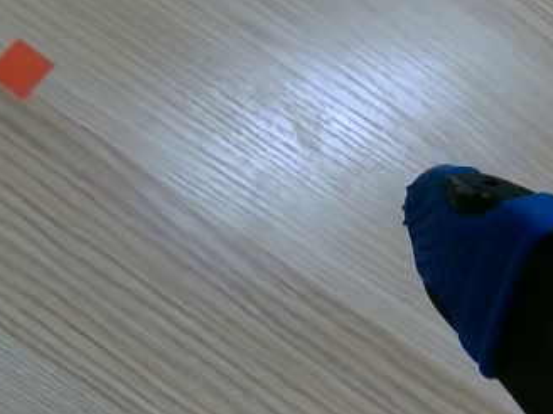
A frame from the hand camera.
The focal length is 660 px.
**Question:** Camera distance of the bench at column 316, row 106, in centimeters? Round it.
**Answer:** approx. 30 centimeters

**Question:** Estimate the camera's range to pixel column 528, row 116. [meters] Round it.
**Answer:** approx. 0.33 meters

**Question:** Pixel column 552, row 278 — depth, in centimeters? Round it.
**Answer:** approx. 9 centimeters

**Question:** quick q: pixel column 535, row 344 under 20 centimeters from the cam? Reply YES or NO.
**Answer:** YES

